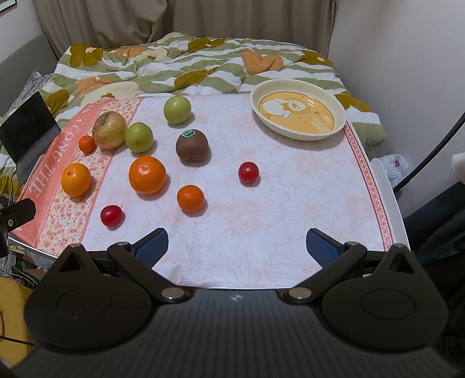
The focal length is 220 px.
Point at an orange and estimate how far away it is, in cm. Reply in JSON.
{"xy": [147, 172], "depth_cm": 28.9}
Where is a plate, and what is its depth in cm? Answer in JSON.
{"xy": [298, 109], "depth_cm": 43.4}
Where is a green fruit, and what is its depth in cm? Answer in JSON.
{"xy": [176, 109], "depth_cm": 37.8}
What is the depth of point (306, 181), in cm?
33.2
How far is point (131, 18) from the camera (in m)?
1.034
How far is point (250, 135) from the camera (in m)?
0.391
